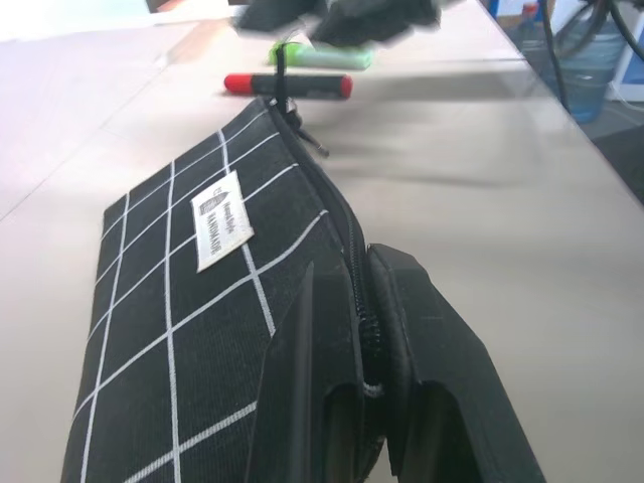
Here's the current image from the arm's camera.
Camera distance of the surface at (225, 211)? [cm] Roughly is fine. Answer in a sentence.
Judging by eye, the surface at (225, 211) is 17 centimeters from the camera.
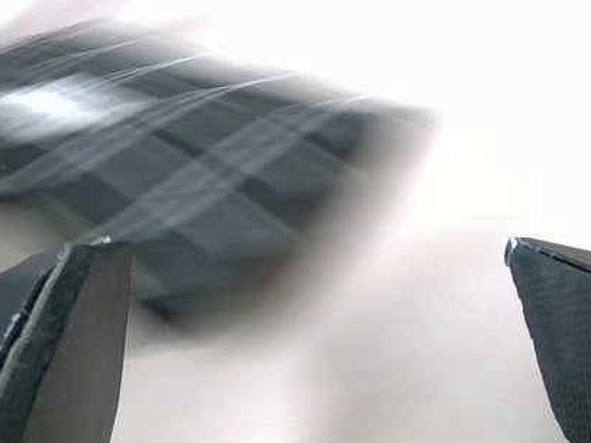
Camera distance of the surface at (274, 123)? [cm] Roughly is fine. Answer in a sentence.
Judging by eye, the surface at (274, 123) is 22 centimeters from the camera.
